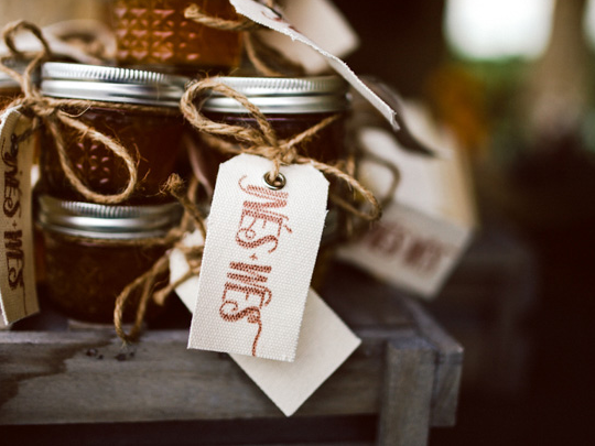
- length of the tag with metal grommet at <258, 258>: 78 mm
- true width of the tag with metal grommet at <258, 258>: 45 mm
